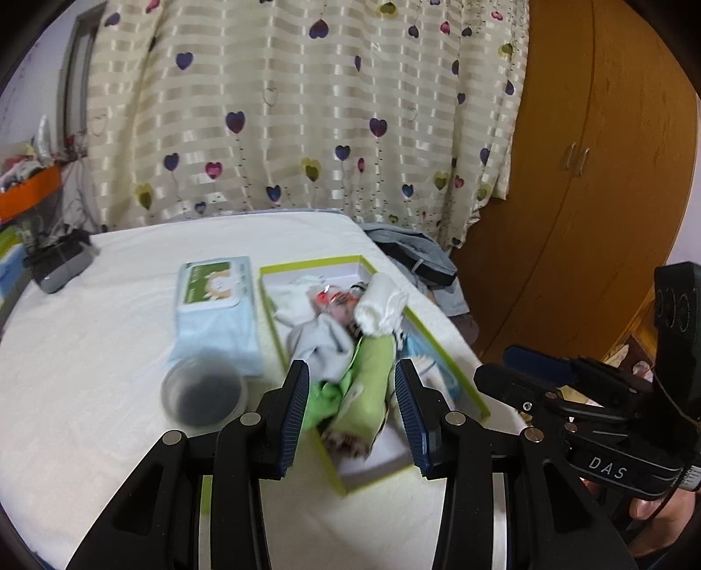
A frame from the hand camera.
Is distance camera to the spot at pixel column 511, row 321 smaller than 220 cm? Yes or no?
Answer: yes
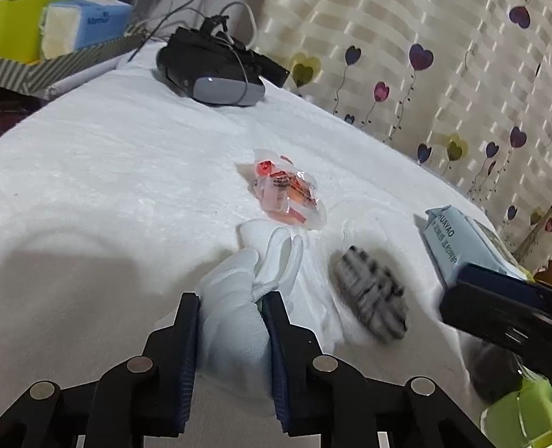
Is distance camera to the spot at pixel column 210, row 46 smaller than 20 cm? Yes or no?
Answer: no
